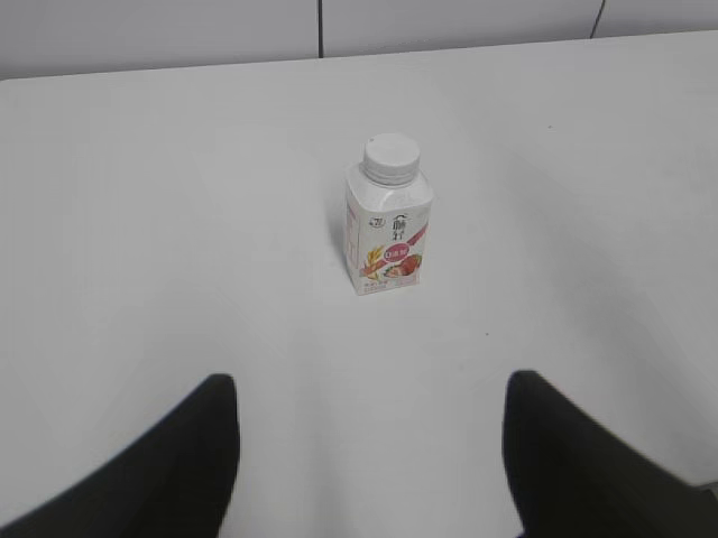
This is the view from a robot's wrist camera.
[request] What's the depth of the spot at pixel (635,233) in this frame in millimetres? Leave out the unit.
[reply] 479
[request] Depth reading at the bottle in millimetres? Leave out the unit.
[reply] 365
[request] Let me know the depth of the spot at pixel (640,442). In millimetres, please. Leave out the unit.
[reply] 351
